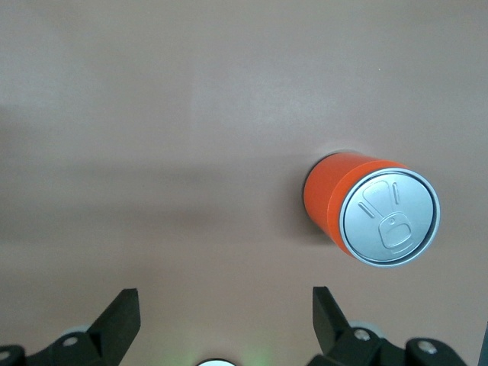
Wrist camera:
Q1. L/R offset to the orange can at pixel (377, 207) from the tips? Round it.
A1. Right by 22 cm

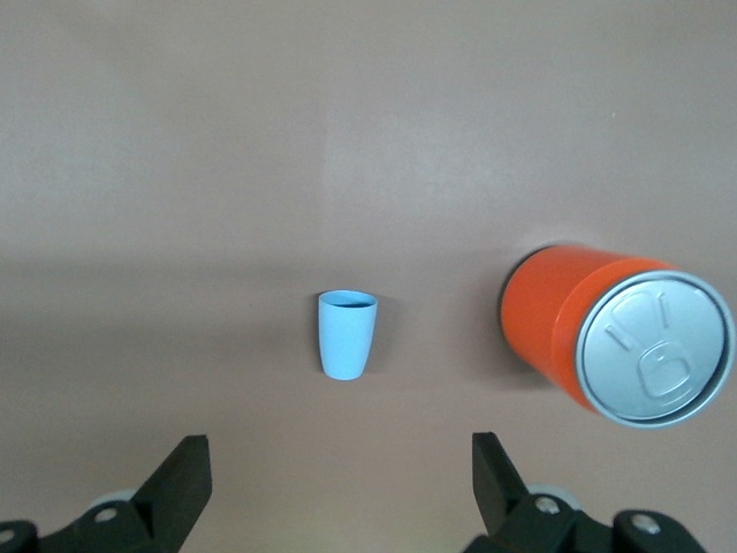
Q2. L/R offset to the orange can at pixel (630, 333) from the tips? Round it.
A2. Right by 27 cm

